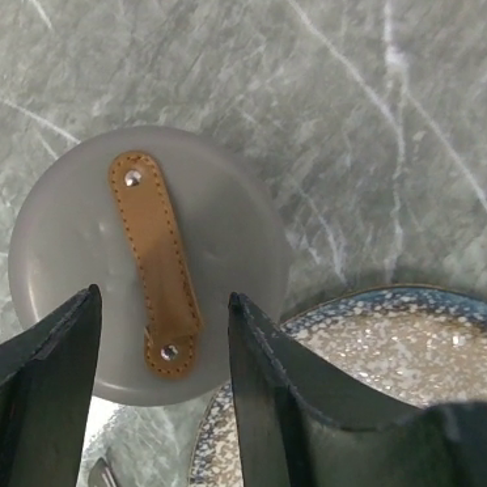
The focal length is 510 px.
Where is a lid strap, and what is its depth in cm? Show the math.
Pixel: (151, 252)
Edge pixels: (135, 152), (181, 378)
Size in the image = √((181 - 135)² + (378 - 152)²) = 231 px
Real size ≈ 8.3 cm
Distance = focal length × real size / size in the image = 510 × 8.3 / 231 = 18.3 cm
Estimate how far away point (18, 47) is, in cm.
37.9
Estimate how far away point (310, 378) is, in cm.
8.5
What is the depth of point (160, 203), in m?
0.182
